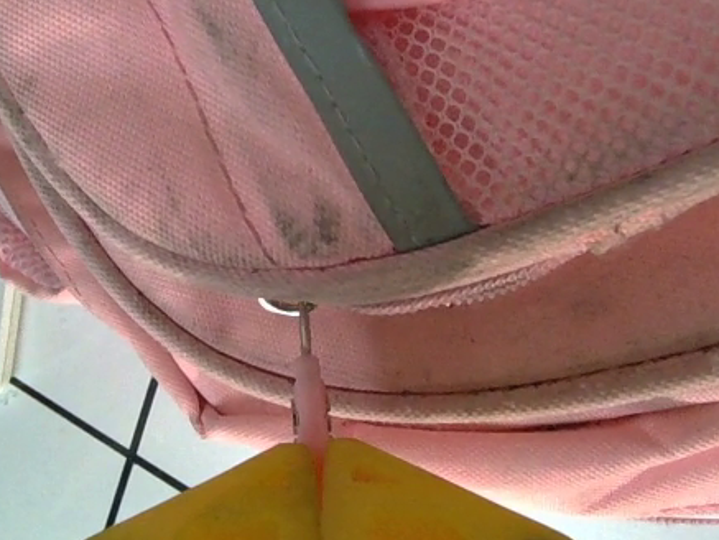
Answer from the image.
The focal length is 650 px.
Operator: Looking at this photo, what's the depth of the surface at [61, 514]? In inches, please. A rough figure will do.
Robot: It's roughly 11 inches from the lens.
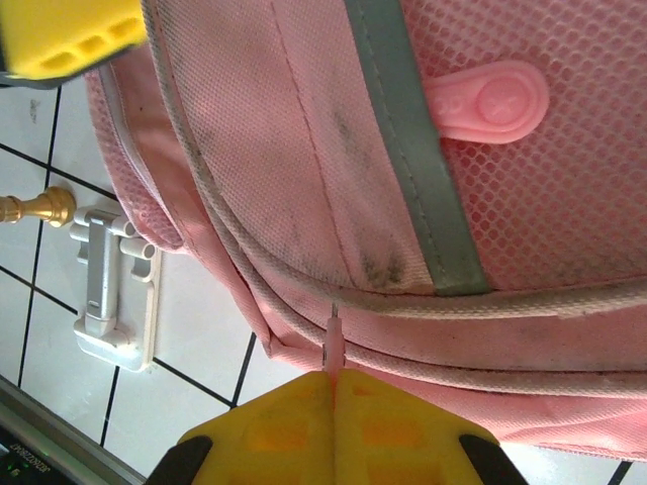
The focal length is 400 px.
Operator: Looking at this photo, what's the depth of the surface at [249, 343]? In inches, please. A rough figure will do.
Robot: It's roughly 10 inches from the lens.
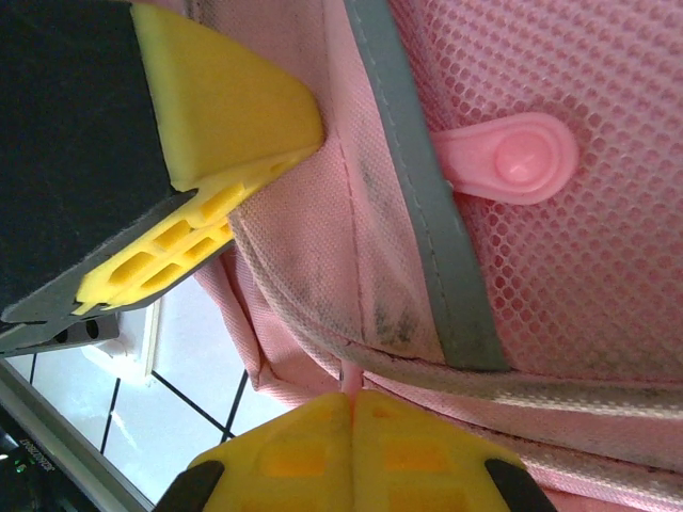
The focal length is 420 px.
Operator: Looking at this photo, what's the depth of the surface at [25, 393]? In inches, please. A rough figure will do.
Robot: It's roughly 15 inches from the lens.
